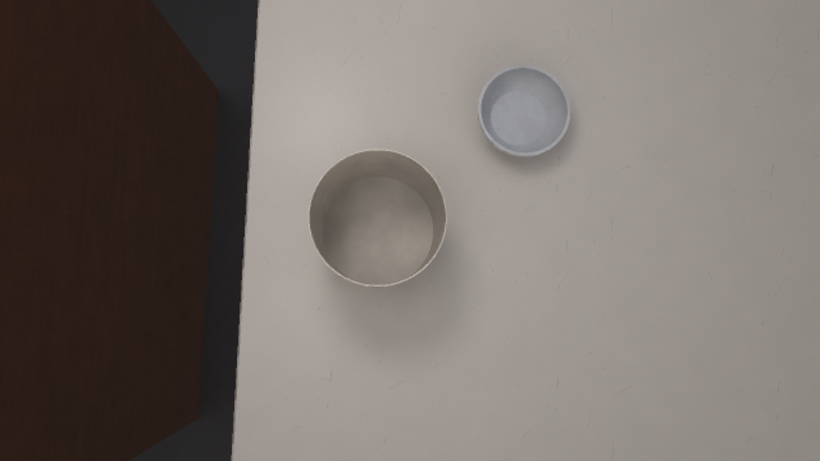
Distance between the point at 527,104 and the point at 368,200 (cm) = 17.6
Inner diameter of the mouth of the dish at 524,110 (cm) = 7.9
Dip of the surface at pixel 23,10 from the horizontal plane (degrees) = 90
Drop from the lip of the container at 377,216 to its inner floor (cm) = 9.8
